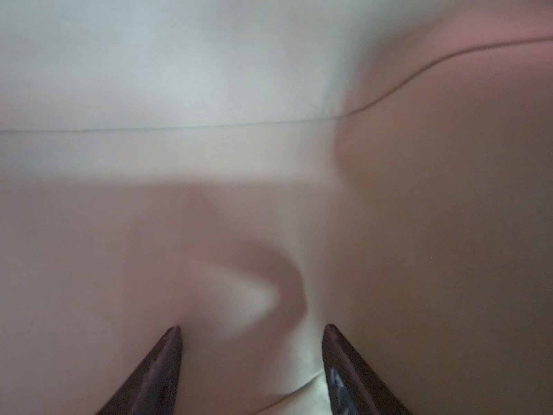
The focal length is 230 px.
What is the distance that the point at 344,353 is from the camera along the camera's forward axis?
0.262 ft

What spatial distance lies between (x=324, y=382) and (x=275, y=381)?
2.4cm

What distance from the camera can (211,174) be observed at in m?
0.104

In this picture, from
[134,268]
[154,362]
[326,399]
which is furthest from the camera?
[326,399]

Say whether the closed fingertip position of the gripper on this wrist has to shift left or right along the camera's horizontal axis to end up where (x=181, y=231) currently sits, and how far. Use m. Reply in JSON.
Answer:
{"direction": "left", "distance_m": 0.032}

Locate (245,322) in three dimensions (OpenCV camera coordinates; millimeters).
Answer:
(-15, 49, 107)

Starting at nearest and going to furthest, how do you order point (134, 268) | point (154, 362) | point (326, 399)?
1. point (154, 362)
2. point (134, 268)
3. point (326, 399)

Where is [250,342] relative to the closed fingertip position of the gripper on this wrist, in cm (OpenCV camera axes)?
(-0.2, 0.8, 1.2)

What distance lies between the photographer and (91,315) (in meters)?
0.085

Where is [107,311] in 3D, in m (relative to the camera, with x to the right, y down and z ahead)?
(-0.068, 0.039, 0.087)

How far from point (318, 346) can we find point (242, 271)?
0.172 ft

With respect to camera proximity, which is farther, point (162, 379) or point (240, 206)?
point (240, 206)

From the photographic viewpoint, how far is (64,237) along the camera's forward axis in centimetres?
8.2

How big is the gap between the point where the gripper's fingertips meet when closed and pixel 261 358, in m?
0.021

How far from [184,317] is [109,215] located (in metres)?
0.051

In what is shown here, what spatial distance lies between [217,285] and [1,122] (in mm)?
99

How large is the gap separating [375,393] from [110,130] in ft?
0.399

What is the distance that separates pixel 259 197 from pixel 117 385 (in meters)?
0.093

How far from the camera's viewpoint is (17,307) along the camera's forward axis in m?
0.076

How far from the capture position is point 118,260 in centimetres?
8.9

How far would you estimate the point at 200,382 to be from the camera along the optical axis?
0.098m

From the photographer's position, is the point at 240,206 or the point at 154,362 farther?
the point at 240,206

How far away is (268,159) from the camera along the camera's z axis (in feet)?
0.376

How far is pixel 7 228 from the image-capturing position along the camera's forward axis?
7.5cm

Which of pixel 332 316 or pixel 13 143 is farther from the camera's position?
pixel 332 316

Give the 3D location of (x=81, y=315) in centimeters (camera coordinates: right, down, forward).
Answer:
(-7.6, 4.0, 8.3)

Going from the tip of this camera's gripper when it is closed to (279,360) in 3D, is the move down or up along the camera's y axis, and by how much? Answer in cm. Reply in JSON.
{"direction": "down", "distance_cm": 1.8}
